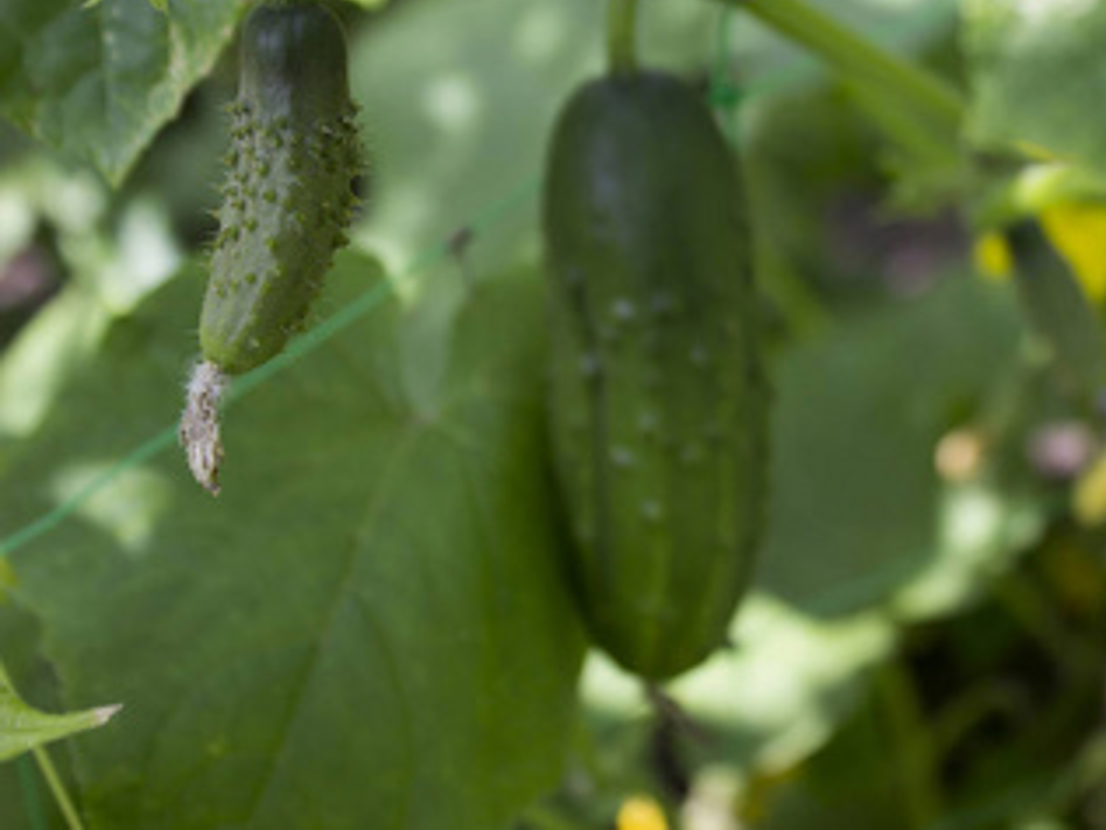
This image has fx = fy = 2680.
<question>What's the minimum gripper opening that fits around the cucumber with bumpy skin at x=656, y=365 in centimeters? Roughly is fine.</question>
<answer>3</answer>
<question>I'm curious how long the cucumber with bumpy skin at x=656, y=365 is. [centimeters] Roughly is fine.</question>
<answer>10</answer>
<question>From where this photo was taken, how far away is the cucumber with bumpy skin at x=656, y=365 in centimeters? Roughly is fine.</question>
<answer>44</answer>
